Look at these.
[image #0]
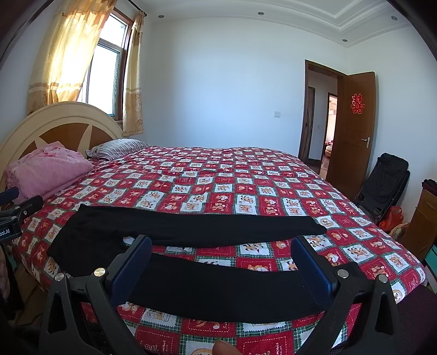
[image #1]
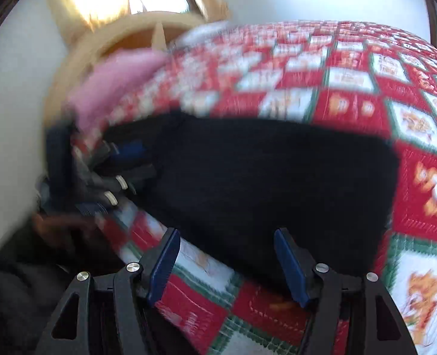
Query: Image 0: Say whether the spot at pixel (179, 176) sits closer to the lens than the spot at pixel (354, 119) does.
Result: yes
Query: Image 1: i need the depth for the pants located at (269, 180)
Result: The distance from the camera to the pants located at (269, 180) comes out to 0.15 m.
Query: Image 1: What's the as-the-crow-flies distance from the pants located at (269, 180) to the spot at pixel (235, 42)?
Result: The vector from the pants located at (269, 180) to the spot at pixel (235, 42) has a length of 0.78 m.
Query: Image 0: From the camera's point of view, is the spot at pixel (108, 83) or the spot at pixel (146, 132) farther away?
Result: For the spot at pixel (146, 132) versus the spot at pixel (108, 83), the deeper object is the spot at pixel (146, 132).
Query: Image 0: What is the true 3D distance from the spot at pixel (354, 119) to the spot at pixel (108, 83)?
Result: A string stretched from the spot at pixel (354, 119) to the spot at pixel (108, 83) would measure 3.48 m.
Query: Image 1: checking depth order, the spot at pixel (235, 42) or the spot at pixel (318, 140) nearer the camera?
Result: From the camera's viewpoint, the closer of the spot at pixel (235, 42) and the spot at pixel (318, 140) is the spot at pixel (318, 140).
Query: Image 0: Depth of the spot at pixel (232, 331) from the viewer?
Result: The depth at the spot at pixel (232, 331) is 0.21 m.
